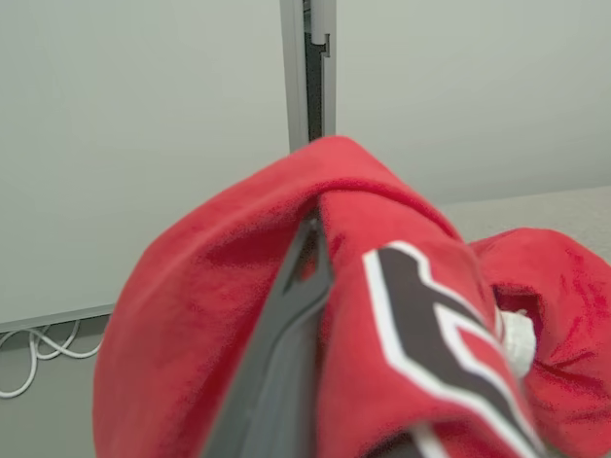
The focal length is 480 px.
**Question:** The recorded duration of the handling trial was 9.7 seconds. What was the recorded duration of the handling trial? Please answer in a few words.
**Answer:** 9.7 seconds.

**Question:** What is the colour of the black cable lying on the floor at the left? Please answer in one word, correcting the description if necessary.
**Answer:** White.

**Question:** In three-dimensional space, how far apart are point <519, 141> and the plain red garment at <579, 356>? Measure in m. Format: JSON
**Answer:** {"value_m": 0.645}

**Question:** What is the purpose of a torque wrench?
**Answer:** A torque wrench is used to tighten a fastener to a specified torque.

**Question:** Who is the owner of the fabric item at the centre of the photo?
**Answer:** The photo does not allow me to tell who owns it.

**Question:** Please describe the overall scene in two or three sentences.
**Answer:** A grey gripper is in contact with a red piece of fabric that bears a bold black design with a pale outline. Behind it are large, pale, smooth panels separated by a narrow vertical gap. A cable lies in loose loops on the floor to the left.

